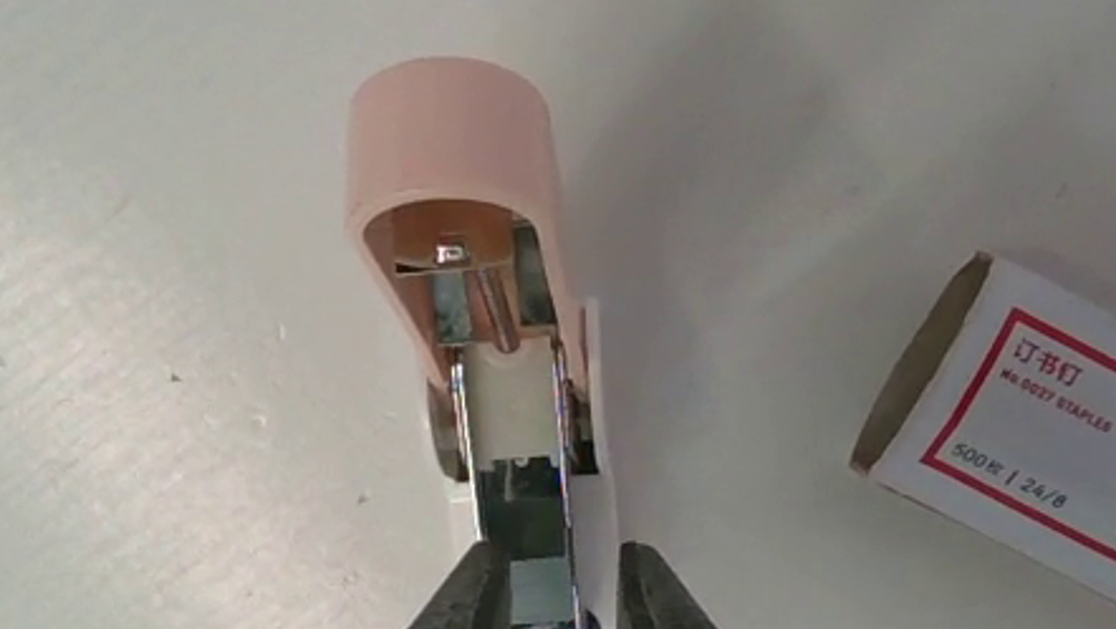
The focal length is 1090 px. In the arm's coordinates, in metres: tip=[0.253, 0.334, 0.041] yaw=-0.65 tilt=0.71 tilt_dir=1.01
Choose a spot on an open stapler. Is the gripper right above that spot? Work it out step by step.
Open stapler: pixel (468, 173)
Spot straight below the gripper: (569, 534)
Gap right in the image ~ -0.007 m
Gap up in the image ~ 0.050 m
Image right, in the arm's axes = (cos(yaw), sin(yaw)) = (cos(-0.65), sin(-0.65)) = (0.796, -0.605)
Image up, in the arm's axes = (-sin(yaw), cos(yaw)) = (0.605, 0.796)
Move = gap right * image right + gap up * image up = -0.007 * (0.796, -0.605) + 0.050 * (0.605, 0.796) = (0.025, 0.044) m
Goal = tip + move = (0.253, 0.334) + (0.025, 0.044) = (0.278, 0.378) m
Distance to move = sqrt(0.025**2 + 0.044**2) = 0.051 m
Lined up (within 0.02 m)? 0.051 >= 0.02, so no
